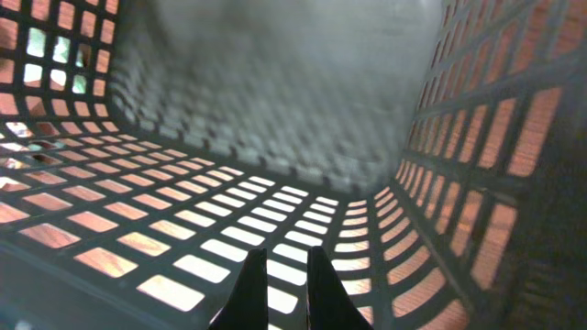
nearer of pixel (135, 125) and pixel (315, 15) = pixel (315, 15)
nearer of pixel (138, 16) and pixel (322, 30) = pixel (322, 30)
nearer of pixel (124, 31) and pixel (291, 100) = pixel (291, 100)
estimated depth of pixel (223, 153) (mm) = 343
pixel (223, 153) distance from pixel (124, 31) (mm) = 201
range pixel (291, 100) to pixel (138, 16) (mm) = 220
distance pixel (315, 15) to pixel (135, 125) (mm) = 255
